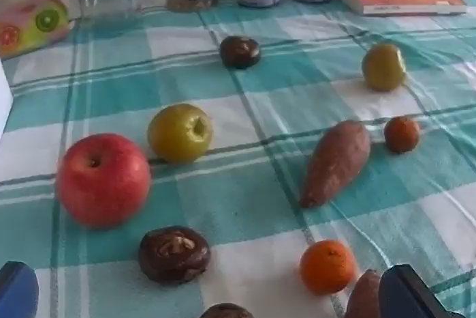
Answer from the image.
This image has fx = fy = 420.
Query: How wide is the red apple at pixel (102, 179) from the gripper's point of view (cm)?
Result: roughly 6.5 centimeters
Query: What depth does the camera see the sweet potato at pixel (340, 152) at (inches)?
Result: roughly 11.8 inches
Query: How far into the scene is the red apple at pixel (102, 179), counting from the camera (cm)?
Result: roughly 26.8 centimeters
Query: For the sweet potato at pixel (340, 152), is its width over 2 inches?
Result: no
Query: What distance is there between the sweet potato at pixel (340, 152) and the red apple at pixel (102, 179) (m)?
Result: roughly 0.171 meters
